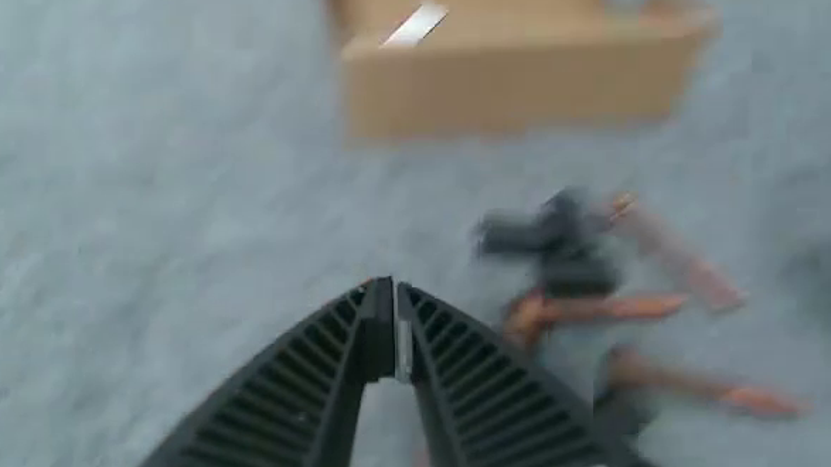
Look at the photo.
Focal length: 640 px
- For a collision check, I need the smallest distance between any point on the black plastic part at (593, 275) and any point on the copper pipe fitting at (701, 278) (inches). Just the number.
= 1.4
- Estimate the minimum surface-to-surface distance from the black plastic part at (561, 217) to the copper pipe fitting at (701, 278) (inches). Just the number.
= 0.9
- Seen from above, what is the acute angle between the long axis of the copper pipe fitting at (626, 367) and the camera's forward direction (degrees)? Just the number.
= 75
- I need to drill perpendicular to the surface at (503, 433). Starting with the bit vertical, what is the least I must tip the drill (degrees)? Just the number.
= 29
